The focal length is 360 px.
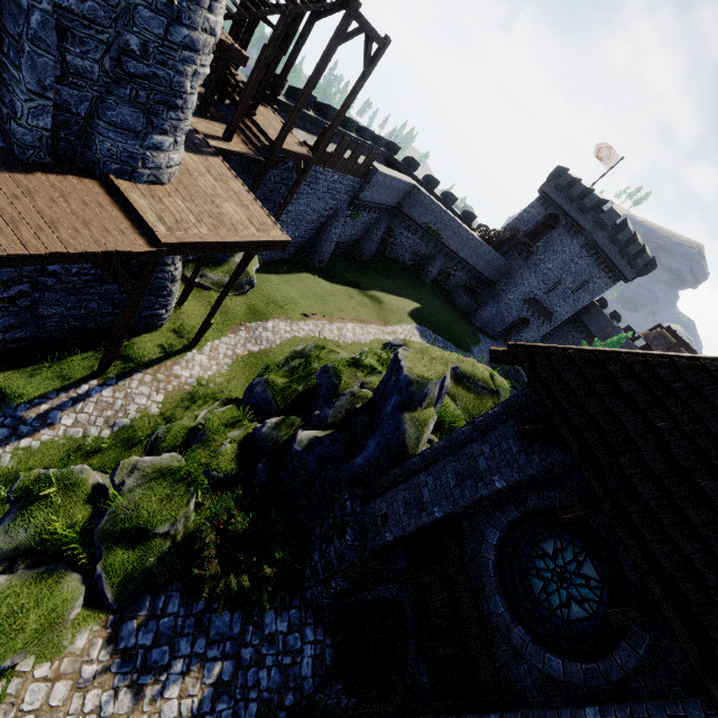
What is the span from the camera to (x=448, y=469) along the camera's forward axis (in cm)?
736

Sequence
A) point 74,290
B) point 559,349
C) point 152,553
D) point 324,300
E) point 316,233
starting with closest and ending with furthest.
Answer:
point 559,349 → point 152,553 → point 74,290 → point 324,300 → point 316,233

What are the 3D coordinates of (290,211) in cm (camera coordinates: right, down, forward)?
(-456, -975, 2373)

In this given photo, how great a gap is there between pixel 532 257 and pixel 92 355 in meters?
41.8

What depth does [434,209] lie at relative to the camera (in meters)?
35.3

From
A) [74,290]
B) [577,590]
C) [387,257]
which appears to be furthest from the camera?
[387,257]

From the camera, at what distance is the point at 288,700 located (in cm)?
757

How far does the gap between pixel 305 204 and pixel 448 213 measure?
1742cm

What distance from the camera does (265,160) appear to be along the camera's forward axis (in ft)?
53.3

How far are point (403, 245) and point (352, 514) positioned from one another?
3377 cm

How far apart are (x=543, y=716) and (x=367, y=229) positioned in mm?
35511

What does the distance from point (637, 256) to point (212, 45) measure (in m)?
44.5

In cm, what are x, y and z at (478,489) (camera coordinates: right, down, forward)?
(222, 243, 668)

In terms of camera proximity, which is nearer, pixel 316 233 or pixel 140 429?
pixel 140 429

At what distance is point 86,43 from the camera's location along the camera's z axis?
7.14m

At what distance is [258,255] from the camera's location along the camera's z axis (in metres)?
22.7

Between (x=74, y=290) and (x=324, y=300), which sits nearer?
(x=74, y=290)

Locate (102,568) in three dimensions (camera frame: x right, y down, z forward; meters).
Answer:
(-5.15, 4.20, 7.21)

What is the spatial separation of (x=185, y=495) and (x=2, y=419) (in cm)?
582

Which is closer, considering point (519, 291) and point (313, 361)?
point (313, 361)

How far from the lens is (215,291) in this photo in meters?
18.7

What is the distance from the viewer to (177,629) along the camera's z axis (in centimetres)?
734

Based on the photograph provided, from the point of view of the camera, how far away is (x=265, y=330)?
1828 cm
